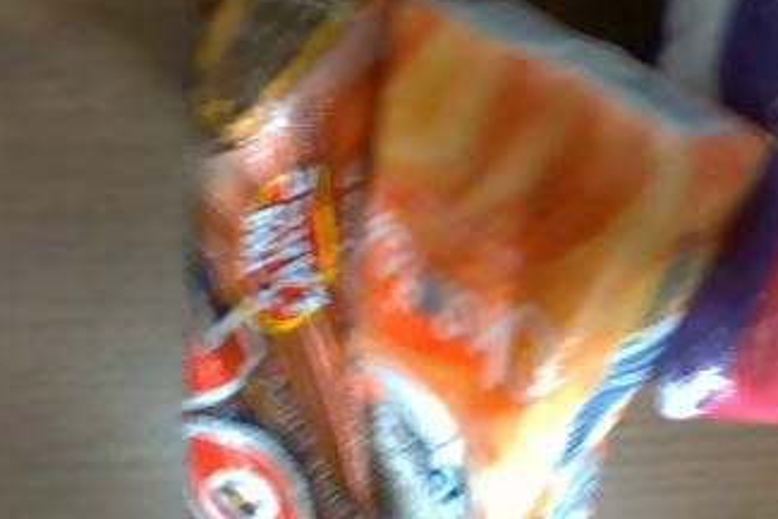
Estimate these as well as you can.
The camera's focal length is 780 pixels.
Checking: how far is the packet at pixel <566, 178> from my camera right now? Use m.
0.094 metres

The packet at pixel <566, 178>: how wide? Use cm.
4.5 centimetres

